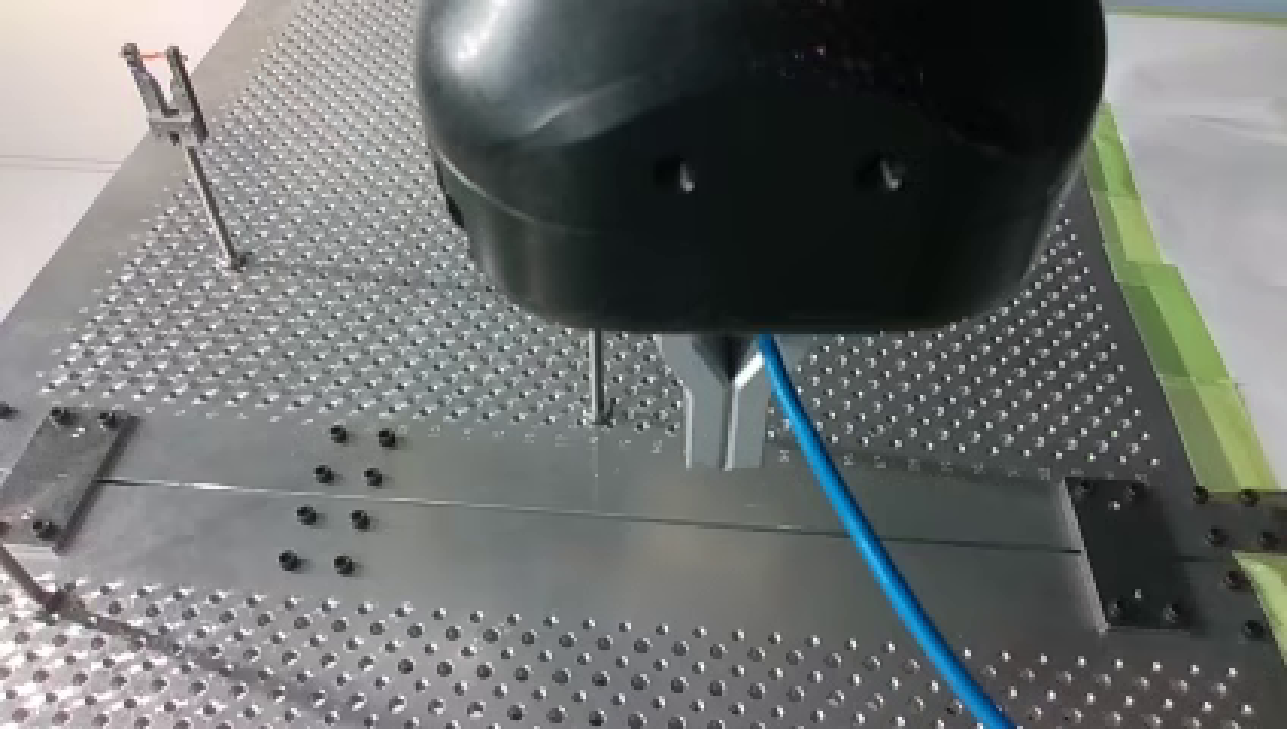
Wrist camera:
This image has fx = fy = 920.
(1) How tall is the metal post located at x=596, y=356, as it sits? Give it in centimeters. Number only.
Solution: 6.0
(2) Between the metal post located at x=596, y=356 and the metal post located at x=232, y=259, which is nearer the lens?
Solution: metal post located at x=596, y=356
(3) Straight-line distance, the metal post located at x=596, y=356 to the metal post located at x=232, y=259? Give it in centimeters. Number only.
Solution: 30.6
